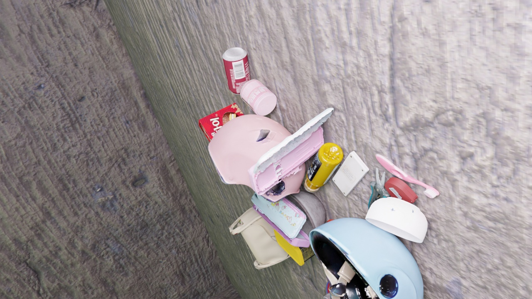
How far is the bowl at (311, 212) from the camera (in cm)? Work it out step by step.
Endpoints: (288, 195), (308, 235)
Real size ≈ 12.1 cm
Size in pixels = sqrt((308 - 288)^2 + (235 - 195)^2) = 45 px
Focal length ≈ 380 px
Depth = focal length * real size / size in pixels = 380 * 12.1 / 45 = 102.2 cm
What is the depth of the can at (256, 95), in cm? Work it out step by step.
Endpoints: (244, 83), (272, 110)
Real size ≈ 10.0 cm
Size in pixels = sqrt((272 - 244)^2 + (110 - 83)^2) = 39 px
Depth = focal length * real size / size in pixels = 380 * 10.0 / 39 = 97.4 cm
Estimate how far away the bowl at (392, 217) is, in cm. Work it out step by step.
Endpoints: (369, 206), (427, 231)
Real size ≈ 11.1 cm
Size in pixels = sqrt((427 - 369)^2 + (231 - 206)^2) = 63 px
Depth = focal length * real size / size in pixels = 380 * 11.1 / 63 = 67.0 cm
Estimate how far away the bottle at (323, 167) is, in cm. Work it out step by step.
Endpoints: (338, 145), (306, 190)
Real size ≈ 12.8 cm
Size in pixels = sqrt((338 - 306)^2 + (190 - 145)^2) = 55 px
Depth = focal length * real size / size in pixels = 380 * 12.8 / 55 = 88.4 cm
